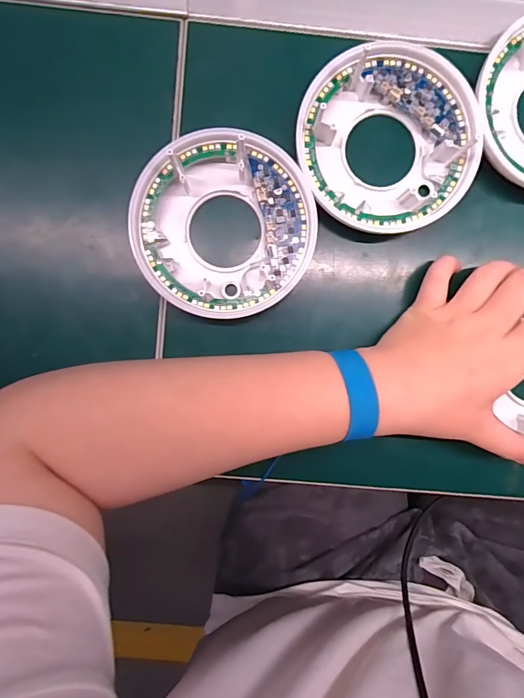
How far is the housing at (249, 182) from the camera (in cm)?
29.6
